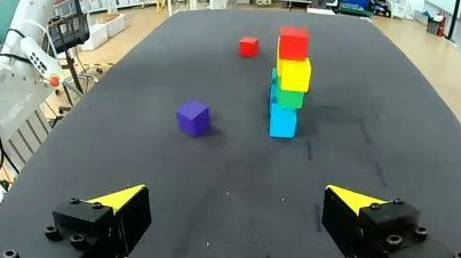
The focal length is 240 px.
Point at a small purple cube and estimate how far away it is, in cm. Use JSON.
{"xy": [193, 115], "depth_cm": 28.2}
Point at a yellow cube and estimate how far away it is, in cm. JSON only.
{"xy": [297, 72], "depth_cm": 25.7}
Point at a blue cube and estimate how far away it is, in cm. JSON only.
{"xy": [281, 127], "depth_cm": 28.7}
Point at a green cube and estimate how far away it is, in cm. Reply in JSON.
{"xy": [287, 98], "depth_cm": 27.2}
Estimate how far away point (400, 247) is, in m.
0.051
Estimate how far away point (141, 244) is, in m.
0.178
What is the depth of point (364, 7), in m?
3.753
